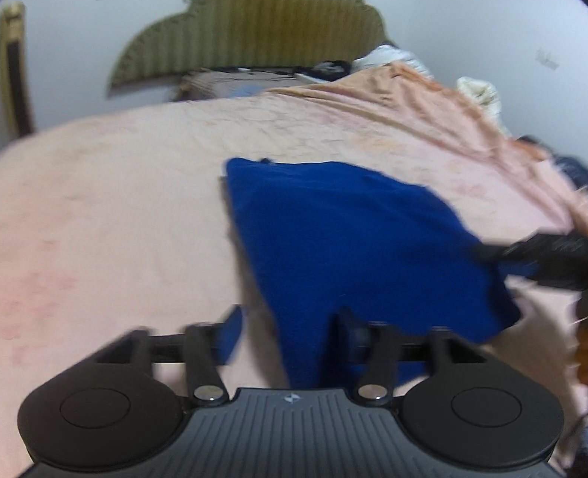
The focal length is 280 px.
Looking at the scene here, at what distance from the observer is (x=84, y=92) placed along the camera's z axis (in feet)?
2.932

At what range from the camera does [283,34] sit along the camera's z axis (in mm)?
1250

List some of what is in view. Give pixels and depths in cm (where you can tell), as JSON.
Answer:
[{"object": "pink bedsheet", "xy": [108, 219], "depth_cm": 24.6}, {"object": "small royal-blue garment", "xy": [354, 242]}, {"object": "wooden post", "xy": [13, 70]}, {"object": "olive striped headboard", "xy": [250, 36], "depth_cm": 117.2}]

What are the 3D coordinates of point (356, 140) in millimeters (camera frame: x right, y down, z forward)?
(111, -176, 467)

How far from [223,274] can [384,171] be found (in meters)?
0.287

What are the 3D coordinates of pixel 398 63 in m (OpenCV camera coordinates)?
(0.337, -0.564, 0.722)

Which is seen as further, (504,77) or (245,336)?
(504,77)

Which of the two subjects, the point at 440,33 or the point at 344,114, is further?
the point at 440,33

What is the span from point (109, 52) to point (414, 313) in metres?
1.463

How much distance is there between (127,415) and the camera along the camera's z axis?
0.152ft

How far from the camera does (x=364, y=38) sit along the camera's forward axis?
4.955 feet

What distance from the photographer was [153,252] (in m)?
0.223

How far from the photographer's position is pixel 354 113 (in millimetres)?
584

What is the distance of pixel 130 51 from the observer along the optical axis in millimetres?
900

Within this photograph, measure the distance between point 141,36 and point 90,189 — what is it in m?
1.141

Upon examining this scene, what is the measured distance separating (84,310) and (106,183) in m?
0.196

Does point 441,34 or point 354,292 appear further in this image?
point 441,34

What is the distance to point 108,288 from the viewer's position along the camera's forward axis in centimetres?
18.6
